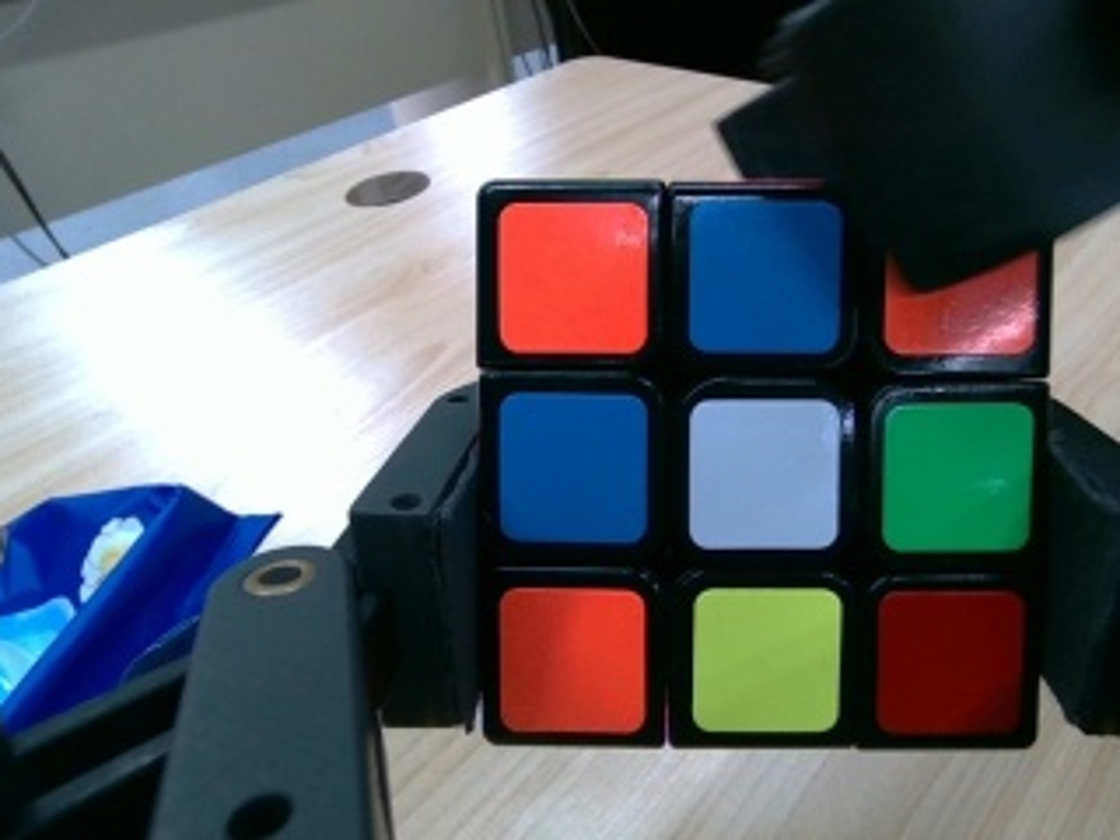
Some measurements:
Pushing the colour puzzle cube at (761, 411) over toward the blue wet-wipe pack: left or right, camera view?
=> Left.
Sorting the blue wet-wipe pack and the colour puzzle cube at (761, 411) by pixel row counted from the top, smallest first, which ends up first in the list: the colour puzzle cube at (761, 411) or the blue wet-wipe pack?
=> The colour puzzle cube.
Splitting the image down the middle, would the right piece hold less or more of the blue wet-wipe pack than the left piece?
=> Less.
If you ran a tape measure from the lens to each object, which of the blue wet-wipe pack or the colour puzzle cube at (761, 411) would give the smaller reading?
=> The colour puzzle cube.
A shout from the camera bounces off each object. Which of the colour puzzle cube at (761, 411) or the blue wet-wipe pack sends its echo back slower?
=> The blue wet-wipe pack.
